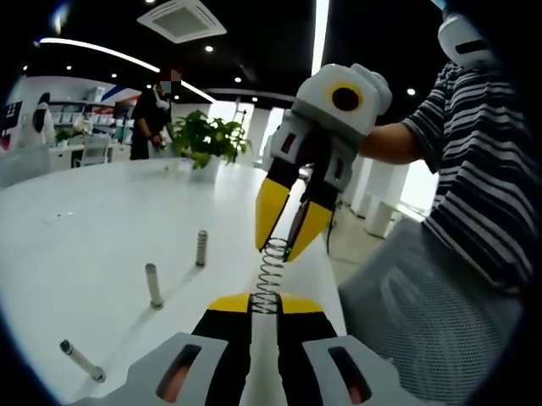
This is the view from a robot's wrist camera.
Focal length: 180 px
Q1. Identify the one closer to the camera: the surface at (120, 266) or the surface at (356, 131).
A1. The surface at (356, 131), it seems.

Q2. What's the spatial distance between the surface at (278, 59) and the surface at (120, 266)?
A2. Roughly 393cm.

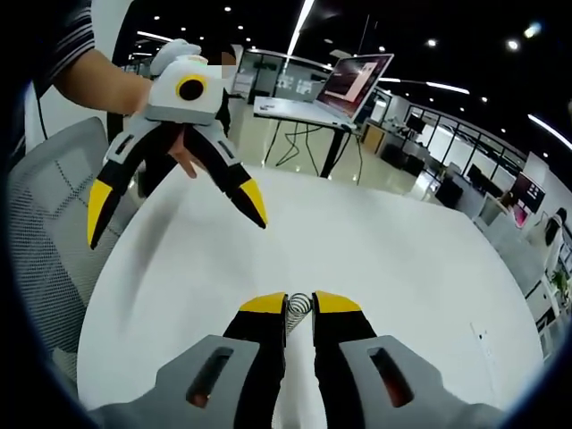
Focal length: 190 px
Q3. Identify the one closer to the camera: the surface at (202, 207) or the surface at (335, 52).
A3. The surface at (202, 207), it seems.

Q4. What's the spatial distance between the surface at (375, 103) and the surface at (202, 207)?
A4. Roughly 609cm.

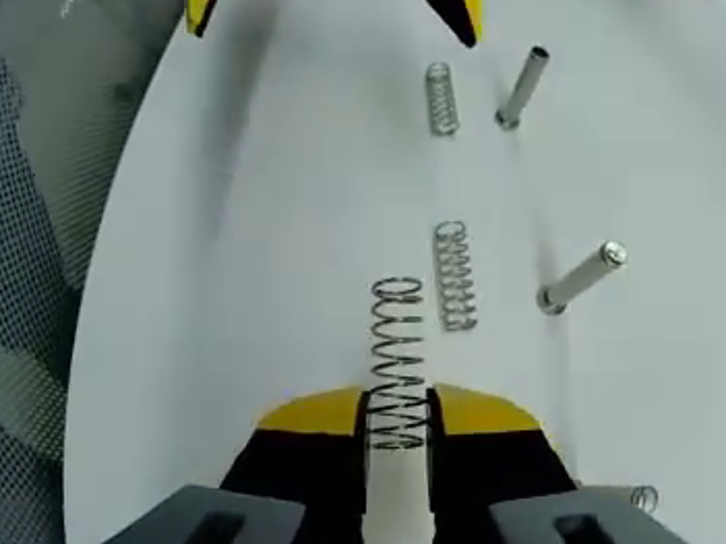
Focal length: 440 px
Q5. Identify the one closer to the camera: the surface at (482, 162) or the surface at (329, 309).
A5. The surface at (329, 309), it seems.

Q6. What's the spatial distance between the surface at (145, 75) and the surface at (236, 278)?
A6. Roughly 18cm.

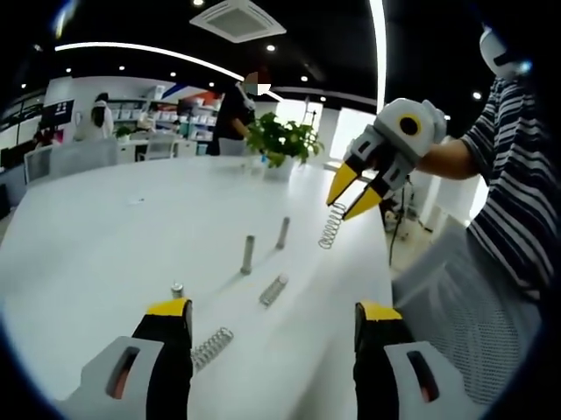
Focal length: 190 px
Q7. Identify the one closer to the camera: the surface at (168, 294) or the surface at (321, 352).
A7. The surface at (321, 352), it seems.

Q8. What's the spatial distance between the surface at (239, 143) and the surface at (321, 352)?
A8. Roughly 147cm.

